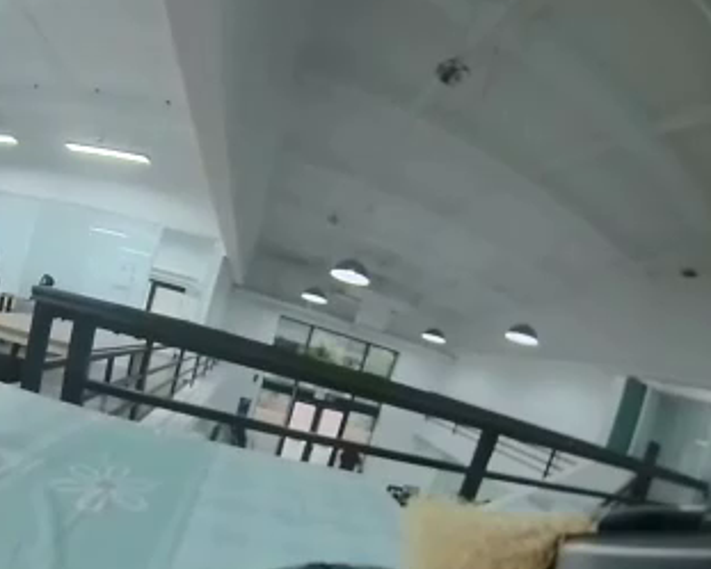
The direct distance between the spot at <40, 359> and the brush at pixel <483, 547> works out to 1.18 meters.
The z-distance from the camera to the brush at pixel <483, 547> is 0.11 meters.
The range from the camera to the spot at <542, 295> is 6.08 meters.
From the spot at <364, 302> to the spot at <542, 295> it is 3.27 meters.
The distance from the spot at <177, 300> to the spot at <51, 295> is 4.93 meters.
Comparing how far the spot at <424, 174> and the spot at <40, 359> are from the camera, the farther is the spot at <424, 174>.
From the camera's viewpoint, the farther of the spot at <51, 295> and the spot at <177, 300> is the spot at <177, 300>.
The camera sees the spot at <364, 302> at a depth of 6.71 meters.
